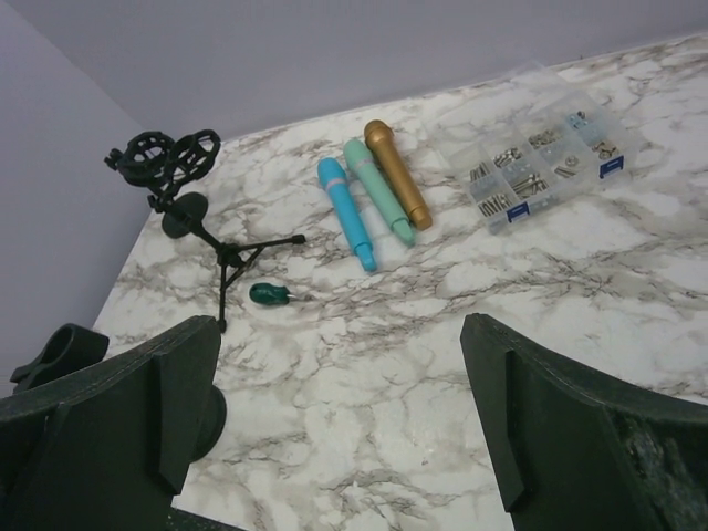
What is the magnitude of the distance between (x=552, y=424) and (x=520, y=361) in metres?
0.018

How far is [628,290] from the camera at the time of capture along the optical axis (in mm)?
463

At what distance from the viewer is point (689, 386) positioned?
39.8cm

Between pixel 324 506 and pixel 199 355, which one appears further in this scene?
pixel 324 506

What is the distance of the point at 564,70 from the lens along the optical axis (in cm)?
66.4

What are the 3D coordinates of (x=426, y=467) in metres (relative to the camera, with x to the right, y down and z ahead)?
(0.074, 0.211, 0.458)

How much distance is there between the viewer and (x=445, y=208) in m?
0.623

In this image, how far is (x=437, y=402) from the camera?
0.488 metres

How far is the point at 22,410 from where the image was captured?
7.0 centimetres

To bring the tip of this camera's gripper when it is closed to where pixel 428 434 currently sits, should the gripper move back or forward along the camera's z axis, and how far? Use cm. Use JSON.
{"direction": "forward", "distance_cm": 32.6}

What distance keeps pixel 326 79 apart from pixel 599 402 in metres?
0.825

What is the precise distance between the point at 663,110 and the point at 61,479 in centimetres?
70.1

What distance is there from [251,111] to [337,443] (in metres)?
0.694

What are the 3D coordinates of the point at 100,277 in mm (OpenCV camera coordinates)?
(-540, 19, 905)

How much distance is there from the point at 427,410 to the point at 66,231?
30.76 inches

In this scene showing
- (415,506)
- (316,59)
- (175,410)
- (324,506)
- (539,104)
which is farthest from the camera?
(316,59)

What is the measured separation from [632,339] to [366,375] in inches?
11.58

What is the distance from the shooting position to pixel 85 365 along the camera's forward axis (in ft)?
1.451

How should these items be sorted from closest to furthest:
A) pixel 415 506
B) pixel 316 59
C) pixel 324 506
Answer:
pixel 415 506 → pixel 324 506 → pixel 316 59

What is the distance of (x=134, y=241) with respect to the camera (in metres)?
0.980

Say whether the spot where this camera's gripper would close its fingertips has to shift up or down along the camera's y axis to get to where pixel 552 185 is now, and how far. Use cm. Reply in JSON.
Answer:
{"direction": "up", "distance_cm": 12.2}

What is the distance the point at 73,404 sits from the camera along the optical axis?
0.247ft

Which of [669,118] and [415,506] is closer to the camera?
[415,506]

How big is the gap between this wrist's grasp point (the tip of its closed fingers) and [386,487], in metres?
0.384

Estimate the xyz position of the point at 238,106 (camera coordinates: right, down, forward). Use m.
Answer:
(-0.248, -0.337, 0.905)

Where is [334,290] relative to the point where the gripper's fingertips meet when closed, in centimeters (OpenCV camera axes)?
(-2.6, 1.3, 48.2)
